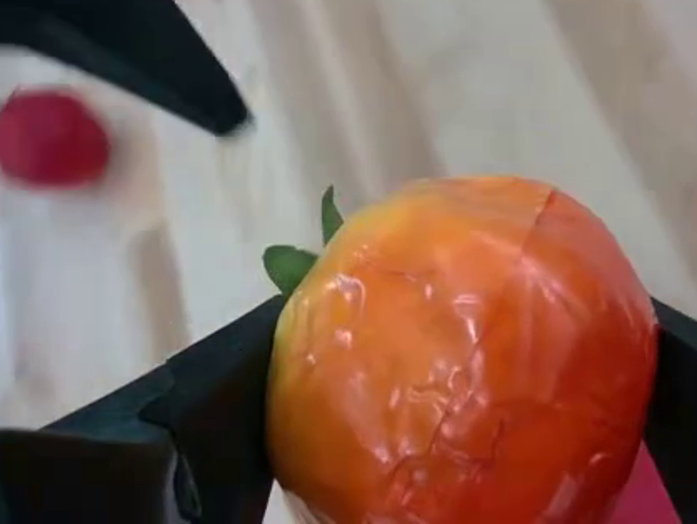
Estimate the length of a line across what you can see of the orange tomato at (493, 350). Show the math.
True size ~ 5.9 cm
Edges: (274, 350), (656, 350)
Size in the image = 656 - 274 = 382 px
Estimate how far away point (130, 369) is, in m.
0.324
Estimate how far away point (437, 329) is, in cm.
7.3
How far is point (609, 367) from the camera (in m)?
0.075
